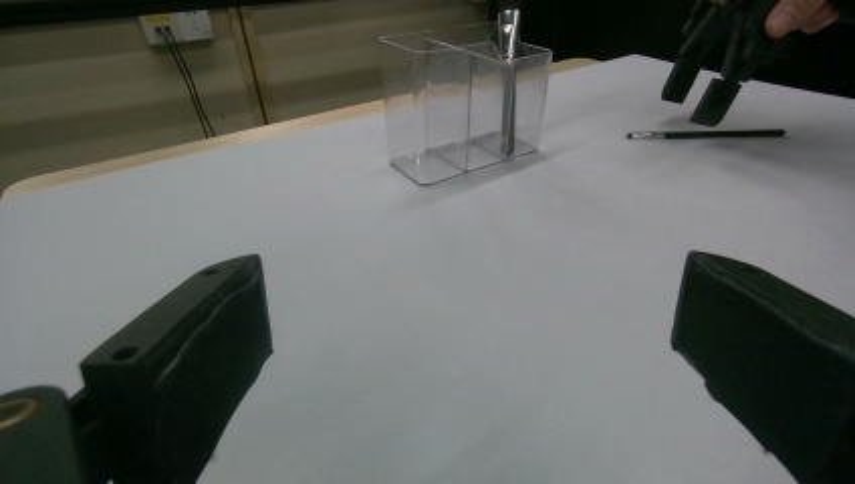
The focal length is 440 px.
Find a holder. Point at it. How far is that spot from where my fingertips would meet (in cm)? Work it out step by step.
Where the fingertips would meet: at (465, 271), depth ≈ 11.4 cm
Holder: at (444, 111), depth ≈ 31.5 cm
Forward = object depth - fingertip depth = 31.5 - 11.4 = 20.1 cm
Right of the fingertips ≈ 0.2 cm
Down from the fingertips ≈ -10.1 cm
Distance = √(forward² + right² + down²) = √(20.1² + 0.2² + (-10.1)²) = 22.5 cm
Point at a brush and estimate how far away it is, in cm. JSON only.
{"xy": [708, 132], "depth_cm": 41.2}
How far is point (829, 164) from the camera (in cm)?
36.3
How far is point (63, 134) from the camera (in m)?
1.16
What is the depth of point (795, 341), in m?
0.06
